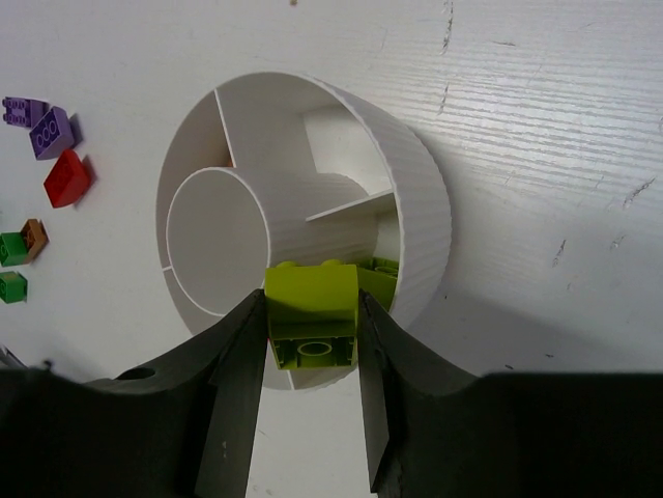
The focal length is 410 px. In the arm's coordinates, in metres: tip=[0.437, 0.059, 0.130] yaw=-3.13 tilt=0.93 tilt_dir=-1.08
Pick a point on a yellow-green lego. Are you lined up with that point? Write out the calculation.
Yellow-green lego: at (310, 307)
Going straight down, the gripper lands at: (314, 300)
Gap right in the image ≈ 0.004 m
Gap up in the image ≈ 0.000 m
Image right, in the arm's axes = (cos(yaw), sin(yaw)) = (cos(-3.13), sin(-3.13)) = (-1.000, -0.012)
Image up, in the arm's axes = (-sin(yaw), cos(yaw)) = (0.012, -1.000)
Move = gap right × image right + gap up × image up = 0.004 × (-1.000, -0.012) + 0.000 × (0.012, -1.000) = (-0.004, 0.000) m
Goal = tip + move = (0.437, 0.059) + (-0.004, 0.000) = (0.433, 0.059) m
Distance to move = √((-0.004)² + 0.000²) = 0.004 m
Lined up (within 0.02 m)? 0.004 < 0.02, so yes
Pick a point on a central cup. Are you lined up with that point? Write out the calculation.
Central cup: at (214, 241)
Going straight down, the gripper lands at: (314, 300)
Gap right in the image ≈ -0.072 m
Gap up in the image ≈ 0.018 m
Image right, in the arm's axes = (cos(yaw), sin(yaw)) = (cos(-3.13), sin(-3.13)) = (-1.000, -0.012)
Image up, in the arm's axes = (-sin(yaw), cos(yaw)) = (0.012, -1.000)
Move = gap right × image right + gap up × image up = -0.072 × (-1.000, -0.012) + 0.018 × (0.012, -1.000) = (0.072, -0.017) m
Goal = tip + move = (0.437, 0.059) + (0.072, -0.017) = (0.509, 0.042) m
Distance to move = √(0.072² + (-0.017)²) = 0.074 m
Lined up (within 0.02 m)? 0.074 ≥ 0.02, so no
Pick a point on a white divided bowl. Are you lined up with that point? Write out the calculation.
White divided bowl: at (416, 223)
Going straight down, the gripper lands at: (314, 300)
Gap right in the image ≈ 0.025 m
Gap up in the image ≈ 0.029 m
Image right, in the arm's axes = (cos(yaw), sin(yaw)) = (cos(-3.13), sin(-3.13)) = (-1.000, -0.012)
Image up, in the arm's axes = (-sin(yaw), cos(yaw)) = (0.012, -1.000)
Move = gap right × image right + gap up × image up = 0.025 × (-1.000, -0.012) + 0.029 × (0.012, -1.000) = (-0.025, -0.029) m
Goal = tip + move = (0.437, 0.059) + (-0.025, -0.029) = (0.412, 0.030) m
Distance to move = √((-0.025)² + (-0.029)²) = 0.038 m
Lined up (within 0.02 m)? 0.038 ≥ 0.02, so no
